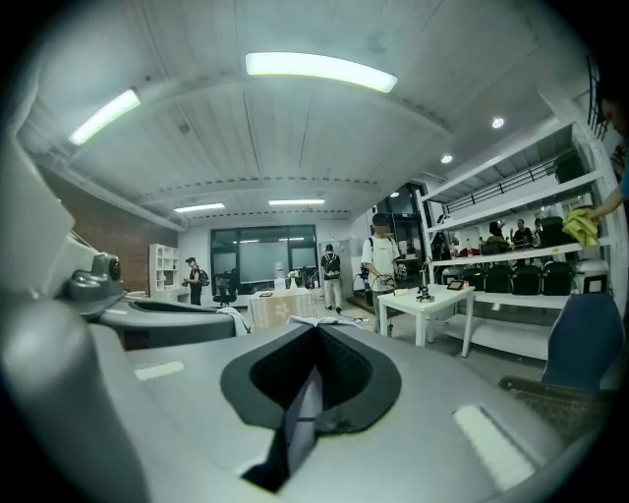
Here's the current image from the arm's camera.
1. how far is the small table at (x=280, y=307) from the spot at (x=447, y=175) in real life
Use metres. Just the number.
8.54
